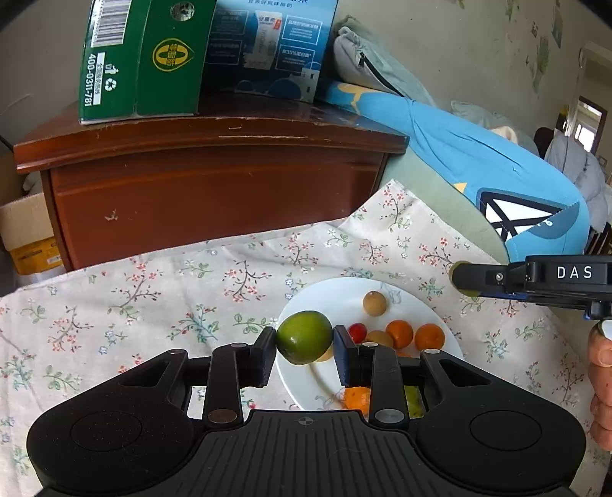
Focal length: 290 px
In three-dimensional space, how far apart are the spot at (342, 118) and the spot at (340, 160) in cm? Don't use digits.
Seven centimetres
In three-dimensional space, how far apart are the spot at (427, 200) and the spot at (371, 59) in cm? Don't use digits.
Twenty-six centimetres
In three-dimensional space, how far apart are the spot at (511, 121) and the spot at (350, 86) in cm? Don't use digits.
One hundred thirty-five centimetres
Tell me how far into the scene the spot at (427, 200) sits, measured from the camera. Report lengths in cm. Don't use digits.
Thirty-nine centimetres
Compute the depth of the spot at (340, 160) in camera coordinates. Report lengths in cm. Don't use digits.
Thirty-six centimetres
Which of the two, the spot at (458, 103) or the spot at (350, 86), is further from the camera?
The spot at (458, 103)
